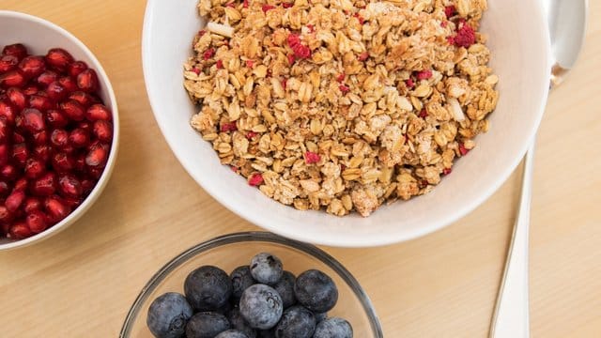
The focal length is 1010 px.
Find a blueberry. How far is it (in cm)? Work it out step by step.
Pixel: (208, 288)
Edge pixels: (184, 292), (231, 284)
Apparent span = sqrt((231 - 184)**2 + (292 - 284)**2) = 48 px
True span ~ 1.6 cm
Distance = focal length * true span / apparent span = 1010 * 1.6 / 48 = 33.7 cm
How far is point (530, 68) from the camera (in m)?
0.328
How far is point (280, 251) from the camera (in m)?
0.365
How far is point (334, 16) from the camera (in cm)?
31.8
